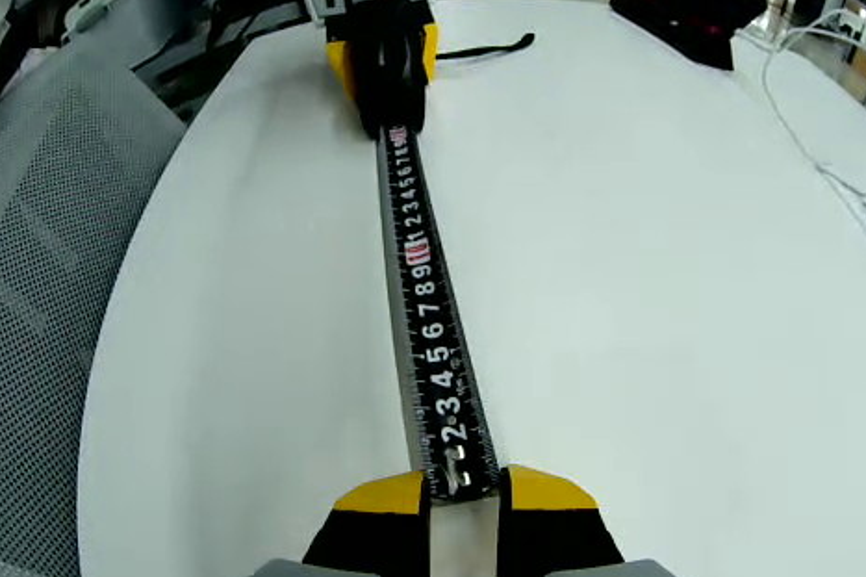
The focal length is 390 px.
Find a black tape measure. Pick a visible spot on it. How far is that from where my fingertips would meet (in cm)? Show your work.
Where the fingertips would meet: at (478, 455), depth ≈ 12.5 cm
Black tape measure: at (444, 405), depth ≈ 12.9 cm
Ahead = object depth - fingertip depth = 12.9 - 12.5 = 0.4 cm
Right of the fingertips ≈ -1.2 cm
Down from the fingertips ≈ -1.7 cm
Total distance = sqrt(ahead^2 + right^2 + down^2) = sqrt(0.4^2 + (-1.2)^2 + (-1.7)^2) = 2.1 cm
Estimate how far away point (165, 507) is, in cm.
10.6
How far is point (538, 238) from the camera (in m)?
0.191
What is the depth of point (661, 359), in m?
0.152
